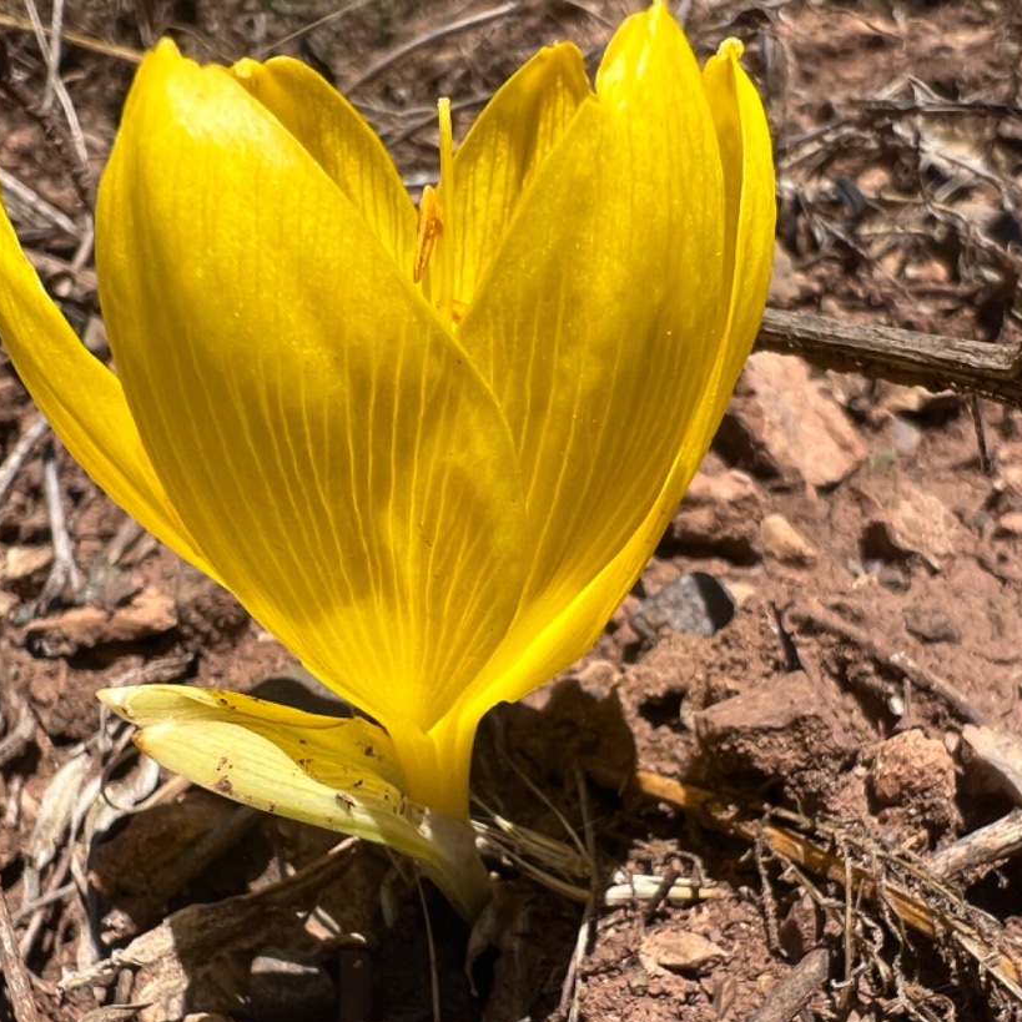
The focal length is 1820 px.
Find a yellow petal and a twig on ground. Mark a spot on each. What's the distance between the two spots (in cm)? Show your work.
Yellow petal: at (302, 401), depth ≈ 10.6 cm
Twig on ground: at (993, 379), depth ≈ 13.5 cm
Difference in the image plane ≈ 4.7 cm
Depth difference = 13.5 - 10.6 = 2.9 cm
Straight-line distance = √(difference in the image plane² + depth difference²) = √(4.7² + 2.9²) = 5.5 cm
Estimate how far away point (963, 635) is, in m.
0.17
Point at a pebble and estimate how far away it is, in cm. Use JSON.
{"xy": [684, 609], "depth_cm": 16.6}
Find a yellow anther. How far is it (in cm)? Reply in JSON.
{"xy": [427, 230], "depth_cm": 12.1}
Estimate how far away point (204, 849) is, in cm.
15.2
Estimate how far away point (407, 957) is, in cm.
14.8
